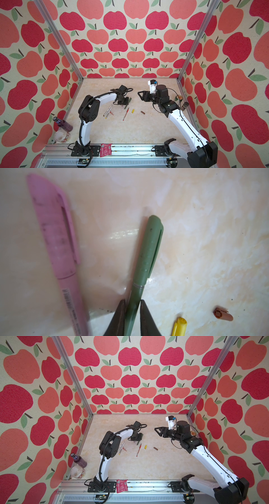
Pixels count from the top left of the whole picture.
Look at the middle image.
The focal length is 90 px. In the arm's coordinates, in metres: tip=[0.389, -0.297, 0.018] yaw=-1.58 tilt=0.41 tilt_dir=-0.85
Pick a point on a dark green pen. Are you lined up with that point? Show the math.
Dark green pen: at (147, 255)
Going straight down, the gripper lands at: (131, 304)
Gap right in the picture ≈ 0.012 m
Gap up in the picture ≈ 0.048 m
Picture right, in the arm's axes = (cos(yaw), sin(yaw)) = (cos(-1.58), sin(-1.58)) = (-0.009, -1.000)
Picture up, in the arm's axes = (-sin(yaw), cos(yaw)) = (1.000, -0.009)
Move = gap right × picture right + gap up × picture up = 0.012 × (-0.009, -1.000) + 0.048 × (1.000, -0.009) = (0.048, -0.012) m
New position = tip + move = (0.389, -0.297) + (0.048, -0.012) = (0.437, -0.309) m
Distance to move = √(0.048² + (-0.012)²) = 0.049 m
Lined up (within 0.02 m)? 0.049 ≥ 0.02, so no
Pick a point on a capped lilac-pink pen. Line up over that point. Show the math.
Capped lilac-pink pen: at (58, 240)
Going straight down, the gripper lands at: (131, 304)
Gap right in the picture ≈ -0.051 m
Gap up in the picture ≈ 0.062 m
Picture right, in the arm's axes = (cos(yaw), sin(yaw)) = (cos(-1.58), sin(-1.58)) = (-0.009, -1.000)
Picture up, in the arm's axes = (-sin(yaw), cos(yaw)) = (1.000, -0.009)
Move = gap right × picture right + gap up × picture up = -0.051 × (-0.009, -1.000) + 0.062 × (1.000, -0.009) = (0.062, 0.050) m
New position = tip + move = (0.389, -0.297) + (0.062, 0.050) = (0.451, -0.247) m
Distance to move = √(0.062² + 0.050²) = 0.080 m
Already lined up (within 0.02 m)? 0.080 ≥ 0.02, so no
